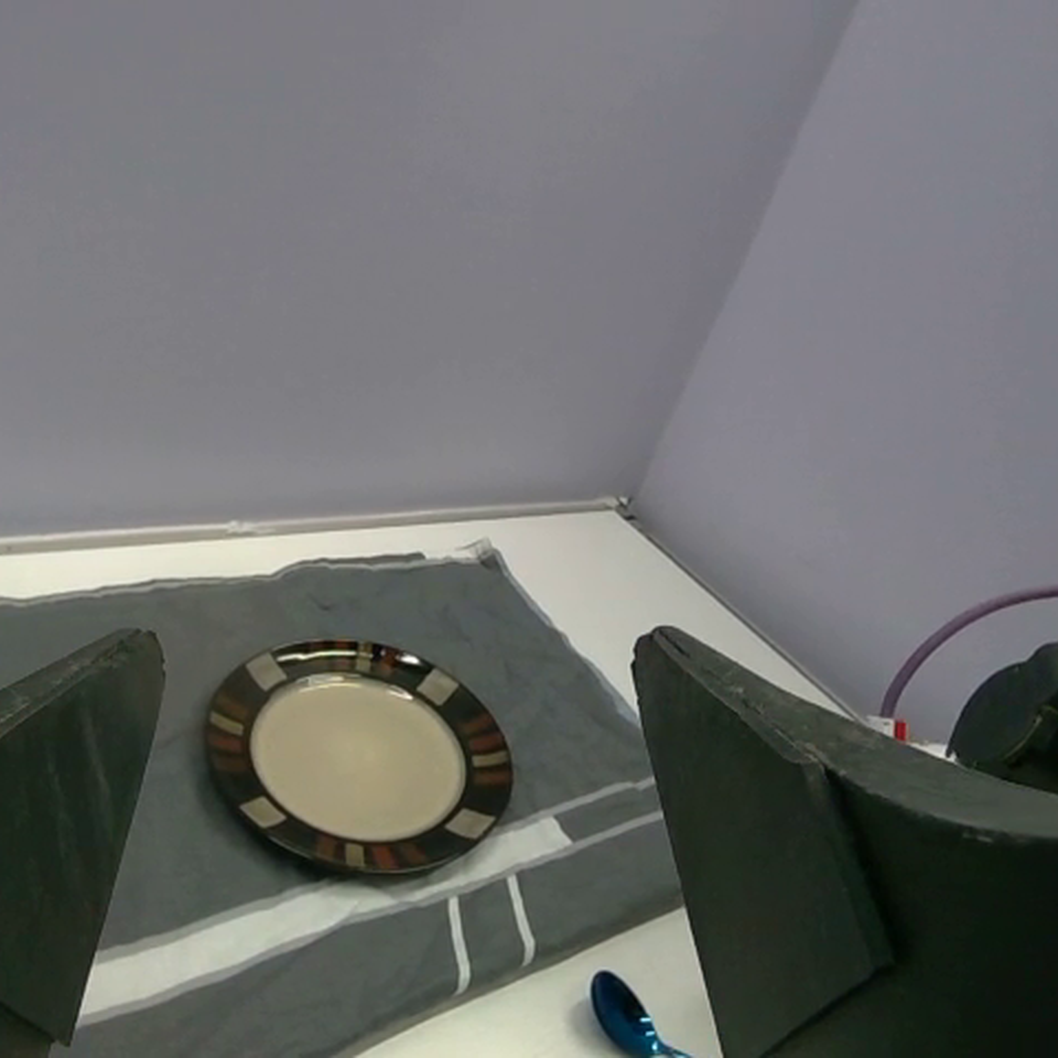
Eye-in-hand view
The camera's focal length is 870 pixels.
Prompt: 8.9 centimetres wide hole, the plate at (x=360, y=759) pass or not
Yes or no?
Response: No

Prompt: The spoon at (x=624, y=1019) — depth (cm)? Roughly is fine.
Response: It's 50 centimetres away.

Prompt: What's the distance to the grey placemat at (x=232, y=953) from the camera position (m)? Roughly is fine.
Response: That's 0.48 metres.

